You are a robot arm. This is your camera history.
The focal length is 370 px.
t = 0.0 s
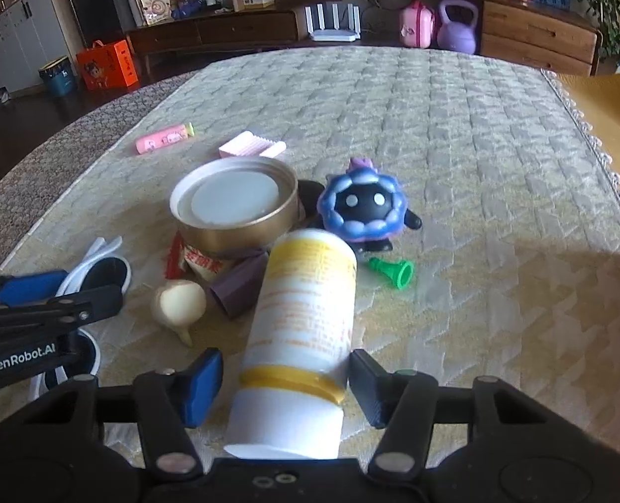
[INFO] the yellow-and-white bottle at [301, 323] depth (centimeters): 12.9
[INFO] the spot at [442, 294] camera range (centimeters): 19.9
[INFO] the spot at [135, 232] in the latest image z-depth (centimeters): 25.9
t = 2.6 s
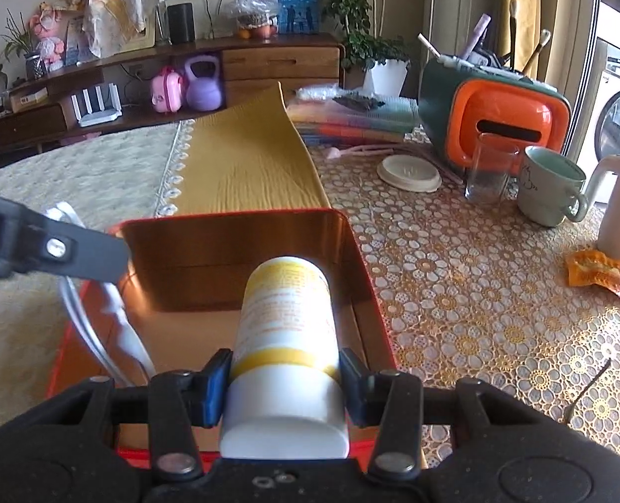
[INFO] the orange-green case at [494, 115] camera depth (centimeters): 39.7
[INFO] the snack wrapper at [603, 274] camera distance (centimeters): 29.9
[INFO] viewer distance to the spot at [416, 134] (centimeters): 51.4
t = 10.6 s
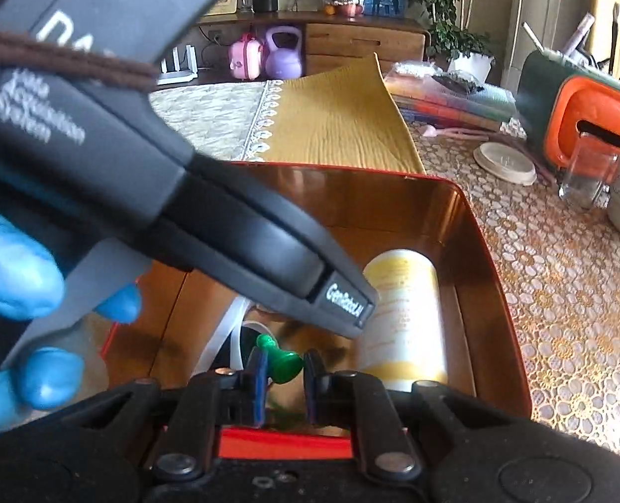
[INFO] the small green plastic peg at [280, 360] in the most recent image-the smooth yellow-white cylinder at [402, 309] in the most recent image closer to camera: small green plastic peg
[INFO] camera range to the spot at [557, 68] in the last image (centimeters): 32.9
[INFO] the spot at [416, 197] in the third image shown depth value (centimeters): 25.1
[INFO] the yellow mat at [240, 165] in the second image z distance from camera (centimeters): 46.5
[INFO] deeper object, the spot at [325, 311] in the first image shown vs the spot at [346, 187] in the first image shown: spot at [346, 187] in the first image shown
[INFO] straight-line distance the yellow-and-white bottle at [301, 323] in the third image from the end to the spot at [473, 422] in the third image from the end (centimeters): 7.2
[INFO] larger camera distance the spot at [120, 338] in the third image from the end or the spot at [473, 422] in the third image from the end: spot at [120, 338] in the third image from the end
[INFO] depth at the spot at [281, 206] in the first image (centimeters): 19.8
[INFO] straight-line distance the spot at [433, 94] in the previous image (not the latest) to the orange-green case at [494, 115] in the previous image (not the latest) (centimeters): 9.2
